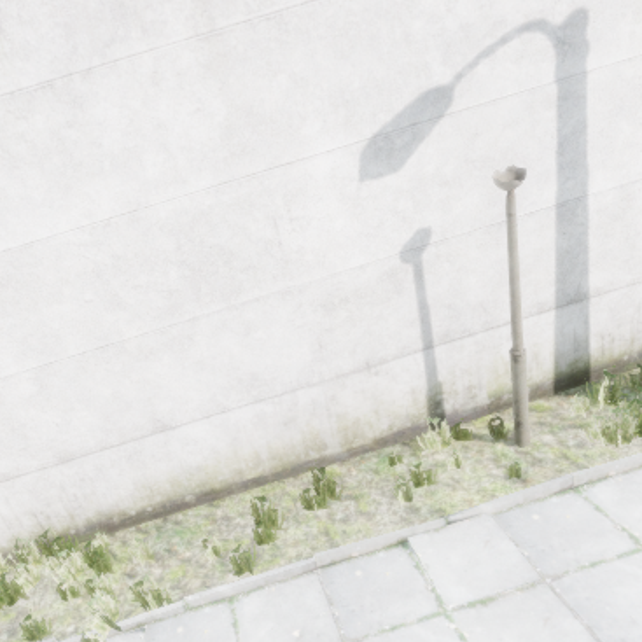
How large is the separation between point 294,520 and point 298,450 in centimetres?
104

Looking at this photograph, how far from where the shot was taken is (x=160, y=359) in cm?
658

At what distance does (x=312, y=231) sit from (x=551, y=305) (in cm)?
339

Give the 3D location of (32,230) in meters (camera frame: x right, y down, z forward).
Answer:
(-3.09, -0.96, 5.78)

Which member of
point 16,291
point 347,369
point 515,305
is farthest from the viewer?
point 347,369

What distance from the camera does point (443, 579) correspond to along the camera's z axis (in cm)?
553

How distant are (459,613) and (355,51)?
5.63 m

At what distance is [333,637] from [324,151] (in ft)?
16.5

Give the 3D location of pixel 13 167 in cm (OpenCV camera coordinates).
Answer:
(-315, -155, 557)

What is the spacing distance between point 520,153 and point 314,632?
5714mm

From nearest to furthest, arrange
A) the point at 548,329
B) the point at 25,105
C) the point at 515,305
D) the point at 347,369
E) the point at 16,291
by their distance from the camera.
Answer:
the point at 25,105 < the point at 16,291 < the point at 515,305 < the point at 347,369 < the point at 548,329

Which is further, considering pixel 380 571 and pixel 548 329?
pixel 548 329

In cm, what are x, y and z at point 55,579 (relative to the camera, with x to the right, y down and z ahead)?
(-326, 318, 615)

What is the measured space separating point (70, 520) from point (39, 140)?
4.69 metres

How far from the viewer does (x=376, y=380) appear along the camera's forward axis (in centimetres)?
748

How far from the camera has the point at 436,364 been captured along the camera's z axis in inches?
301

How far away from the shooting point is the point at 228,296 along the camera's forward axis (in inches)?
259

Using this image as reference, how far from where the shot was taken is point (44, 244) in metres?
5.85

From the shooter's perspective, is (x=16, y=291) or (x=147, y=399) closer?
(x=16, y=291)

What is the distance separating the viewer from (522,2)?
6562 millimetres

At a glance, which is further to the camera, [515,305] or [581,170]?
[581,170]

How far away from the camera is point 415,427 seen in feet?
25.9

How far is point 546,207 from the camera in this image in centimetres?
737
